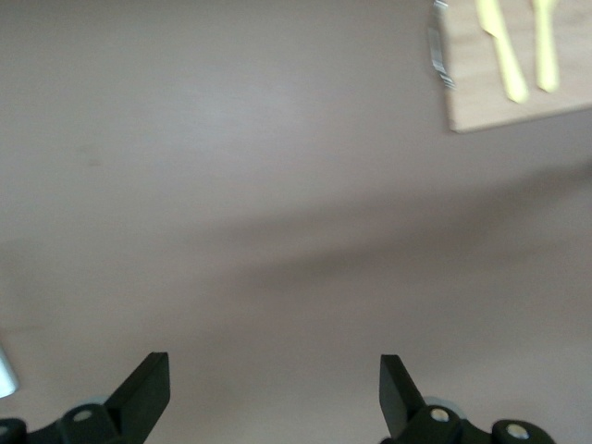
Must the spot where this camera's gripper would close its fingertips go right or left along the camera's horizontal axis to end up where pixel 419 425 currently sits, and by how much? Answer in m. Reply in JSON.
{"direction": "right", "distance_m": 0.044}

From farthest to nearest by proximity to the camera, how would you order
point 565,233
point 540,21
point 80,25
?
point 565,233 > point 540,21 > point 80,25

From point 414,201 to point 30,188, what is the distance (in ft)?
1.79

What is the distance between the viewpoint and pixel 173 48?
467mm

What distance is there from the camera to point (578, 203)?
565mm

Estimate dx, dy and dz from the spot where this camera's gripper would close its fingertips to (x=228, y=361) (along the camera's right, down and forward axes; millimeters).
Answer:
(-100, 151, 399)

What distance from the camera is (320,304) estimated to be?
0.56 meters

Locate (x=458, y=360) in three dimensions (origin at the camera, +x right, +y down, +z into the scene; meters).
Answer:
(0.269, 0.227, 0.602)

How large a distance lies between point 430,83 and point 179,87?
13.71 inches

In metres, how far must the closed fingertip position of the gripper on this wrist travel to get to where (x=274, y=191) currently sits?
0.37

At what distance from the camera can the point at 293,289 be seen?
1.802 feet

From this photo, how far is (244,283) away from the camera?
21.26 inches

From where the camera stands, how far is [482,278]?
22.67 inches

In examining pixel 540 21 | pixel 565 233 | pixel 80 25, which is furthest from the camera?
pixel 565 233

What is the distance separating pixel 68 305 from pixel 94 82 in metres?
0.32

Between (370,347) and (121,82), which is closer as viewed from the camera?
(121,82)

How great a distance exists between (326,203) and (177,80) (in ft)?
0.87

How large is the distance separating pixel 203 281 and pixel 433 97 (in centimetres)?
42.9

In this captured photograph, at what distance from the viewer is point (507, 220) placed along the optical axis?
560mm

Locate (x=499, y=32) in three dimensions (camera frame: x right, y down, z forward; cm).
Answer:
(28.2, -27.3, 50.1)

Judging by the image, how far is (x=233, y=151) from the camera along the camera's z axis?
1.642 feet

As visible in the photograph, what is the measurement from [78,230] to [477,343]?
2.130 feet

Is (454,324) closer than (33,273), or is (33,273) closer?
(33,273)

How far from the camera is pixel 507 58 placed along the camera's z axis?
0.51m

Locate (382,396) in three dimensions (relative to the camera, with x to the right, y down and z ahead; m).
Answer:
(0.034, 0.068, 0.143)

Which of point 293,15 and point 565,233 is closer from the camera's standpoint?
point 293,15

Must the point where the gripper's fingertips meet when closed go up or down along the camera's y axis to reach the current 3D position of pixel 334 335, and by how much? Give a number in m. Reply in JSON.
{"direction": "down", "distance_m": 0.112}
